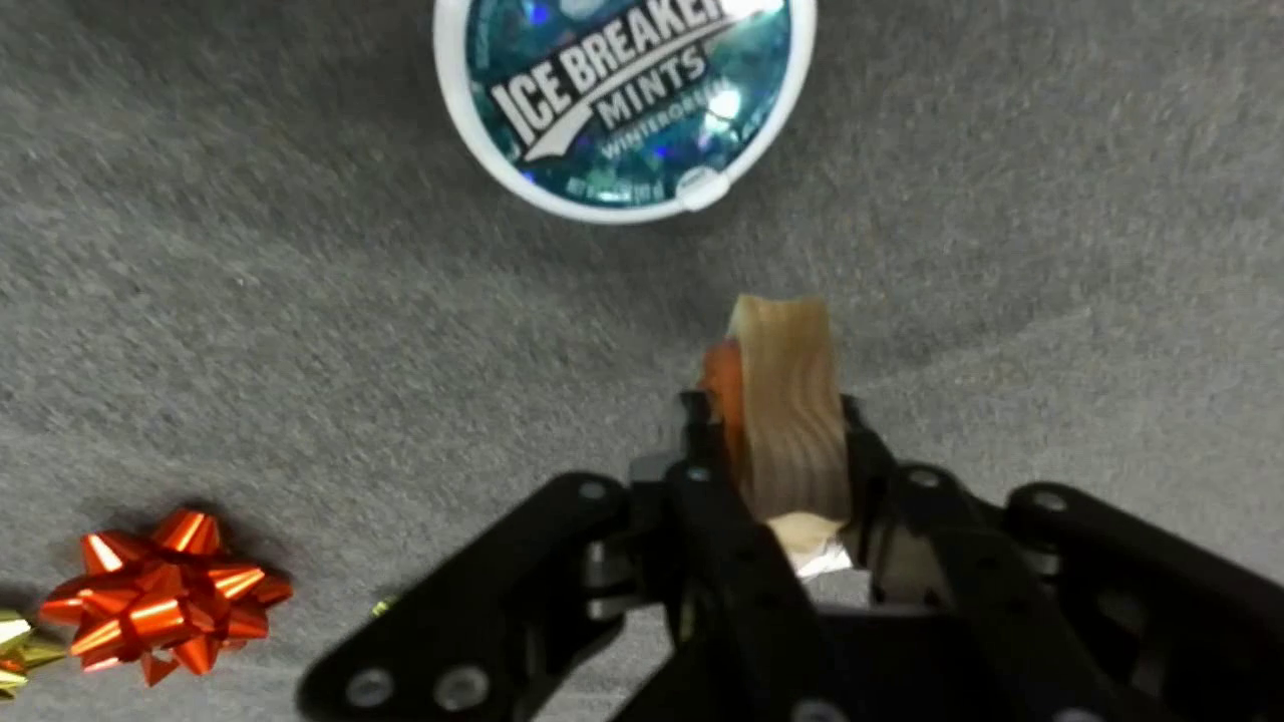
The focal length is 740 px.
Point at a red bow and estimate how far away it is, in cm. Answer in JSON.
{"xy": [166, 597], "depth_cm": 22.3}
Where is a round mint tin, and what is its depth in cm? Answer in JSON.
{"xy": [627, 100], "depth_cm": 15.9}
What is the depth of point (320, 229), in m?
0.182
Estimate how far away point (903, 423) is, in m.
0.271
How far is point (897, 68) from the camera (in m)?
0.182
